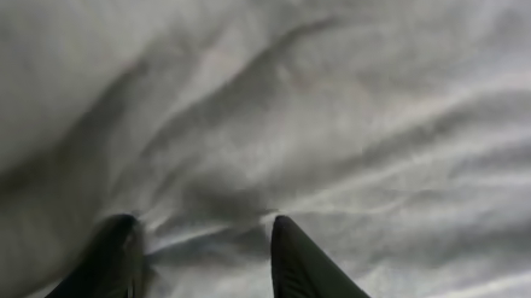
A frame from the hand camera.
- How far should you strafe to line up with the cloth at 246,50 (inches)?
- right by 0.4 inches
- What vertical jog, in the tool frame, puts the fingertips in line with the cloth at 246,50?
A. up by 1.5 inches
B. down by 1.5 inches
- A
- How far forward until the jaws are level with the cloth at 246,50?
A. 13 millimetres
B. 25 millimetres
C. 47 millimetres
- B
